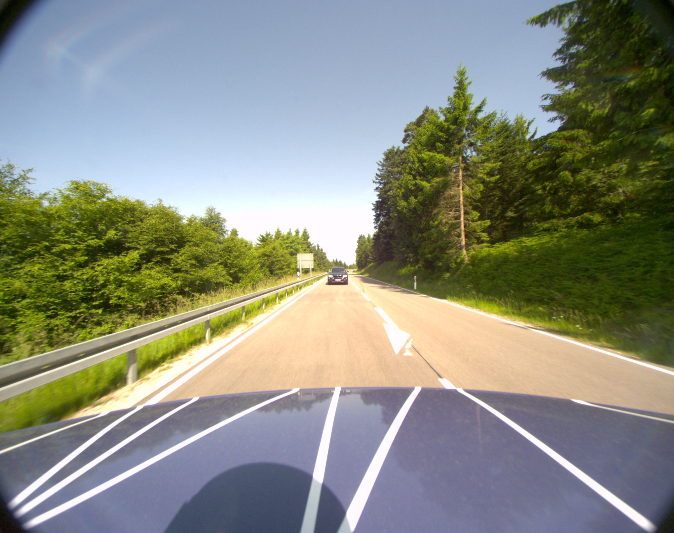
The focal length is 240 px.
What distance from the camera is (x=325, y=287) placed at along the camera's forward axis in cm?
2037

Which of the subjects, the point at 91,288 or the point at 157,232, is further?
the point at 157,232

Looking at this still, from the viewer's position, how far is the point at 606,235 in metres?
12.2

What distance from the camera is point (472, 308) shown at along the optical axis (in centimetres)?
1028

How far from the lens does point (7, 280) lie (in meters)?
9.33

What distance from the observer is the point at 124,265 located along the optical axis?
1007 cm

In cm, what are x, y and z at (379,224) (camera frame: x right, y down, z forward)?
(909, -999, 5264)

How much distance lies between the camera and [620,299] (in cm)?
682

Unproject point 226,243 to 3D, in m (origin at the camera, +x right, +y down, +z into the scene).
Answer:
(-9.93, -2.26, 21.06)

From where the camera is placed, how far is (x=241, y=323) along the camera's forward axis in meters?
7.17

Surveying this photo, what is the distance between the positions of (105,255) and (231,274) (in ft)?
31.0

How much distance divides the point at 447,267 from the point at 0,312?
2130 cm

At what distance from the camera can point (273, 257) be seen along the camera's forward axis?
34.1 m

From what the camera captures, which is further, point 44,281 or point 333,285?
point 333,285

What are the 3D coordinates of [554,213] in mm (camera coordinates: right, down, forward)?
(13376, -3424, 14637)

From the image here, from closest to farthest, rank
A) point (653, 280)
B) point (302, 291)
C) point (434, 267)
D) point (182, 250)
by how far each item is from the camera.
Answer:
point (653, 280) → point (182, 250) → point (302, 291) → point (434, 267)

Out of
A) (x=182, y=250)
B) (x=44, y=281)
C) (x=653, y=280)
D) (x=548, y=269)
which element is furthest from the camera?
(x=182, y=250)

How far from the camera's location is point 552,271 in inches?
388

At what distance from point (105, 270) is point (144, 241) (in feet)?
7.87

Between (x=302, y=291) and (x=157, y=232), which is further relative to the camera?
(x=302, y=291)

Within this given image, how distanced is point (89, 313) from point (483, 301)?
1836cm

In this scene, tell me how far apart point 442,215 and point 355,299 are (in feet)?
33.1

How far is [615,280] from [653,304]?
150cm
